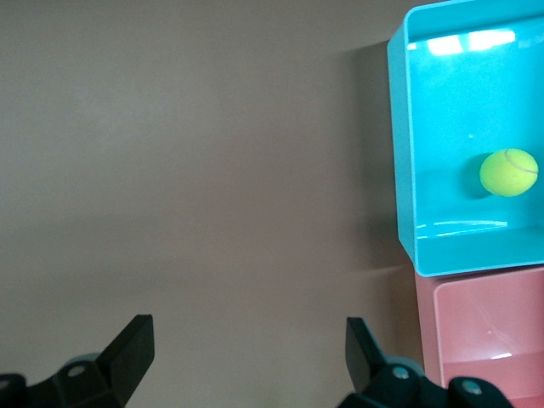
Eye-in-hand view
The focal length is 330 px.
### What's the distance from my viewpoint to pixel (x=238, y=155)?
48.7 cm

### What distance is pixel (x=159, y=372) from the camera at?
58.8 cm

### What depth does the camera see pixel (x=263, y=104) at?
46.8 cm

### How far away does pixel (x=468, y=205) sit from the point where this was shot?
50.4 cm

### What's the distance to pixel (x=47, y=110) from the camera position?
48.0 cm

